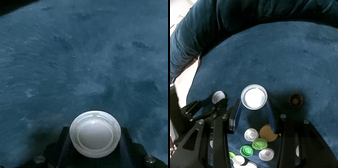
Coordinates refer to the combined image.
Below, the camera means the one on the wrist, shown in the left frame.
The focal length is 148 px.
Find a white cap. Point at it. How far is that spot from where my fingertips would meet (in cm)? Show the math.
Where the fingertips would meet: at (96, 132), depth ≈ 13.1 cm
White cap: at (94, 138), depth ≈ 11.8 cm
Ahead = object depth − fingertip depth = 11.8 − 13.1 = -1.3 cm
Right of the fingertips ≈ -0.1 cm
Down from the fingertips ≈ 0.2 cm
Distance = √(ahead² + right² + down²) = √((-1.3)² + (-0.1)² + 0.2²) = 1.3 cm
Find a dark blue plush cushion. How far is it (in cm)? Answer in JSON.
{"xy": [97, 42], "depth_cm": 20.1}
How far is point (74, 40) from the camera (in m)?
0.20
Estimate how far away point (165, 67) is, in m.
0.19
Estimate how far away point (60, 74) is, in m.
0.17
